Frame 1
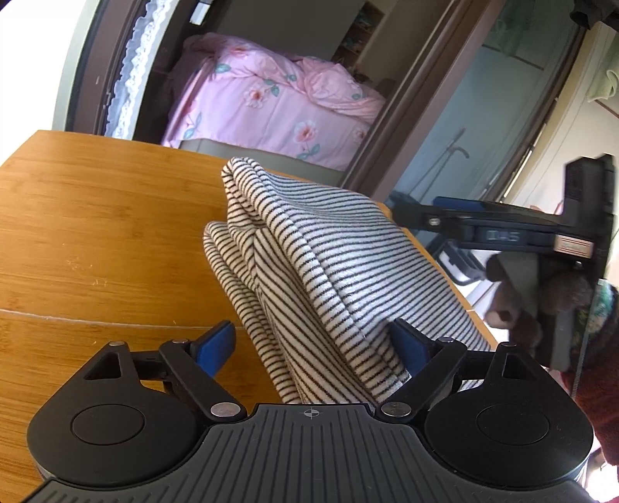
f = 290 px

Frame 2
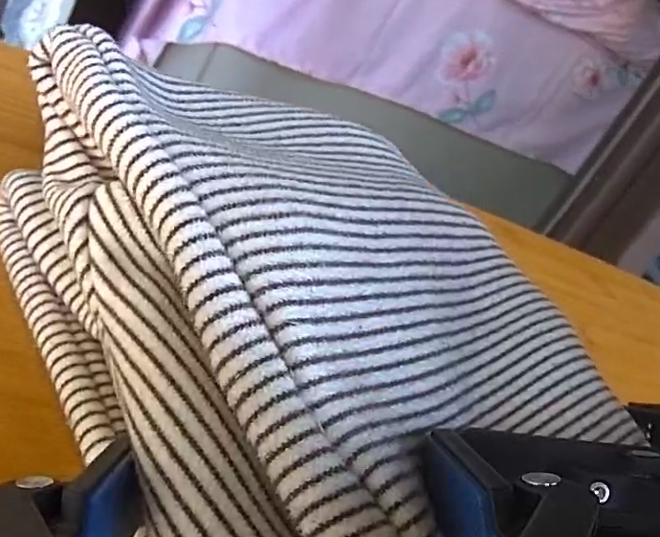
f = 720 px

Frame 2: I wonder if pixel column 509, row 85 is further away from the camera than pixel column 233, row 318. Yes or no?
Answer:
Yes.
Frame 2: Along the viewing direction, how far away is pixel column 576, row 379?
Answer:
Approx. 7in.
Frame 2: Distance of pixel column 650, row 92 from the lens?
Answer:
Approx. 32in.
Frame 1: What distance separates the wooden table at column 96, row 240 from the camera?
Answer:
Approx. 6in.
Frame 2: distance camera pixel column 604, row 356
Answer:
Approx. 15in.
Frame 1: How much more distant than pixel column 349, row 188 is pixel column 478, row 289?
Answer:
Approx. 14in.
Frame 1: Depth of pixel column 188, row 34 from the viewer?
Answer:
Approx. 95in.
